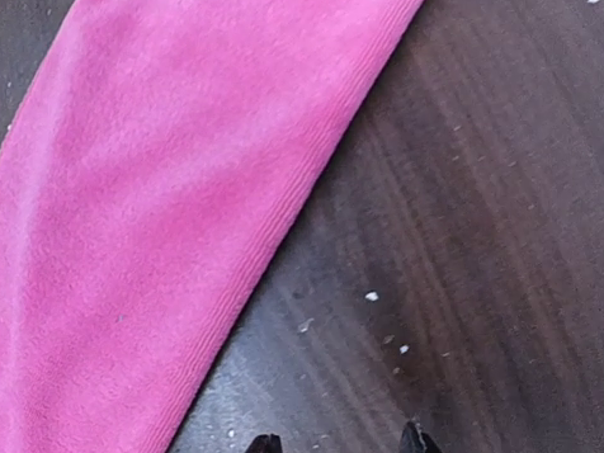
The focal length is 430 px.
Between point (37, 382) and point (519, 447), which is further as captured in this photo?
point (37, 382)

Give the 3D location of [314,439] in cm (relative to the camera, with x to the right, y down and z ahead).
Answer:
(0.3, 7.8, 14.4)

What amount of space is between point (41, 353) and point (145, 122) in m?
0.113

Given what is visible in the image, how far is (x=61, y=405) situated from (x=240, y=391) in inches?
3.53

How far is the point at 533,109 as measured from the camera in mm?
135

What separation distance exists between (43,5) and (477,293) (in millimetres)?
239

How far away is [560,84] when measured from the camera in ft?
0.437

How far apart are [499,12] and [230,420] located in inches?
7.31

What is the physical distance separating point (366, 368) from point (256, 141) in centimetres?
8.7

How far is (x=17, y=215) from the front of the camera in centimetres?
17.0

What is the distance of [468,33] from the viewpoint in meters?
0.140

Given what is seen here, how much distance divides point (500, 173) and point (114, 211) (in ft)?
0.476

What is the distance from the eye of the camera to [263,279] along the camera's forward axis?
0.149 m

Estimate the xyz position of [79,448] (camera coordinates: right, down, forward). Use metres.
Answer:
(-0.103, 0.100, 0.160)

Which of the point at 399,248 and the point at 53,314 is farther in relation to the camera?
the point at 53,314

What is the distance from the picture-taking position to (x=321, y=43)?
0.144 meters

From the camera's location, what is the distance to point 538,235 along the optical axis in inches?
5.26

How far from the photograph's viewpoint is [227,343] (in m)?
0.151

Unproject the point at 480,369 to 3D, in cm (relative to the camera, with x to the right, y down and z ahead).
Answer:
(6.2, 5.0, 13.6)

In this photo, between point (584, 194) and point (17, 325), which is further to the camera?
point (17, 325)

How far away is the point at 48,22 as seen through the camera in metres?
0.172
